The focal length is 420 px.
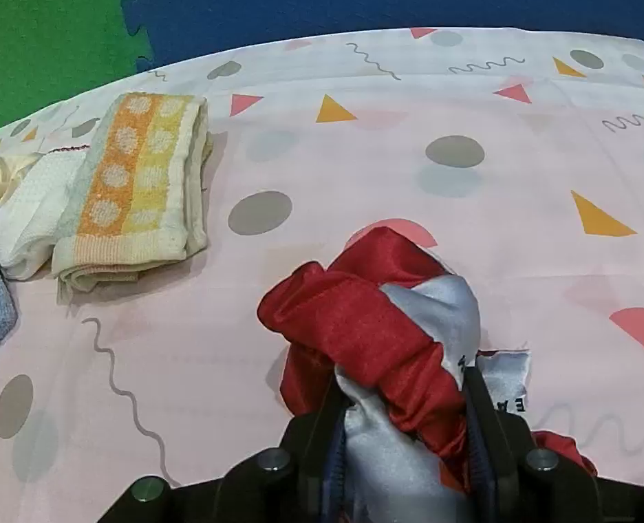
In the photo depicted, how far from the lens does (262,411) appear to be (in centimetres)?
13.0

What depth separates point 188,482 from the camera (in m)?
0.118

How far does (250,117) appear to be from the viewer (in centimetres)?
26.5

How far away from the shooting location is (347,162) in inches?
8.39

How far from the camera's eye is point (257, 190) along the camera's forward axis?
0.687 ft

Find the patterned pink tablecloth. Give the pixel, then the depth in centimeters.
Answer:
(548, 203), 17.0 centimeters

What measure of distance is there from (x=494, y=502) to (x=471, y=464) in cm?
1.8

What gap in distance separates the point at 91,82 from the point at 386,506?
1.653 feet

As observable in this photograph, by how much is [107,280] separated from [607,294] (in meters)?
0.211

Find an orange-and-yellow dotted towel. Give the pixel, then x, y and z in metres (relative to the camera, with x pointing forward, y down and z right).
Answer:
(135,183), at (0.188, -0.037, -0.091)

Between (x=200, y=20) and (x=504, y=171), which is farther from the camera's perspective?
(x=200, y=20)

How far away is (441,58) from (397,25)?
0.087 metres

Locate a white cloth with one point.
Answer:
(32, 218)

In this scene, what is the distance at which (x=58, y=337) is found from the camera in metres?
0.167

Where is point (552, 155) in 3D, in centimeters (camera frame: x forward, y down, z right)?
(19.4, -5.7, 11.9)

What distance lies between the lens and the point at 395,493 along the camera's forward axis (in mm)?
78

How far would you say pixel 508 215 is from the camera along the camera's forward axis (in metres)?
0.168

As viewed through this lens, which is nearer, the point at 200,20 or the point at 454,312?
the point at 454,312

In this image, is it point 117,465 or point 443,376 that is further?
point 117,465

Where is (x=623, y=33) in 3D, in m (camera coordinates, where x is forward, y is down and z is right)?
(0.302, -0.240, 0.293)
